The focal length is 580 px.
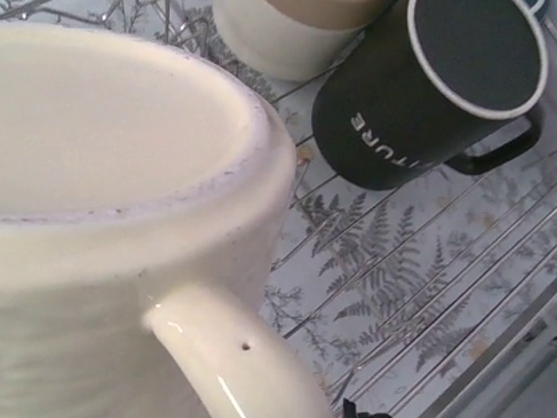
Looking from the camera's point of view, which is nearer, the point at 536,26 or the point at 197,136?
the point at 197,136

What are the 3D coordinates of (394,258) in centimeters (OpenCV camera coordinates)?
(8.0, 3.4, 39.0)

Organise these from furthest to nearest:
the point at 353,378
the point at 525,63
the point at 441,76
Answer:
1. the point at 353,378
2. the point at 525,63
3. the point at 441,76

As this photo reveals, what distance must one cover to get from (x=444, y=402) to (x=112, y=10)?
333 mm

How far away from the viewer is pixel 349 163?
13.47 inches

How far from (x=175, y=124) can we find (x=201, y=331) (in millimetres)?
57

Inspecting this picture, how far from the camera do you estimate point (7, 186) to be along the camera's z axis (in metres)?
0.11

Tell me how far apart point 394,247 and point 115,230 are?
1.060ft

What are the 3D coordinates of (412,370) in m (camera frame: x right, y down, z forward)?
(0.089, 0.107, 0.372)

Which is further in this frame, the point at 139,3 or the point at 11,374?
the point at 139,3

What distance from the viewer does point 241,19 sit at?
1.076ft

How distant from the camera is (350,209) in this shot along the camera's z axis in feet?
1.28

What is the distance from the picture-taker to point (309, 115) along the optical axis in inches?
15.53

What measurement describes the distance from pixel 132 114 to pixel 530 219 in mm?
384

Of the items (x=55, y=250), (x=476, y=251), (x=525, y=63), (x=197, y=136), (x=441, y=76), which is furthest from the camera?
(x=476, y=251)

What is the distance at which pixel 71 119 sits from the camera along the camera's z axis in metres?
0.13

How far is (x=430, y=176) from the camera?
0.42 meters

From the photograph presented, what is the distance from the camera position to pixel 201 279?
0.306 feet

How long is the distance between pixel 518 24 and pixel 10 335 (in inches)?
11.16

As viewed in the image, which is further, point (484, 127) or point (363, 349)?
point (363, 349)

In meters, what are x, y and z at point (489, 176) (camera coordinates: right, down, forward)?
(0.160, -0.024, 0.435)

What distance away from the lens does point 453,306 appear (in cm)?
39.0

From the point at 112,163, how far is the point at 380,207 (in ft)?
0.98
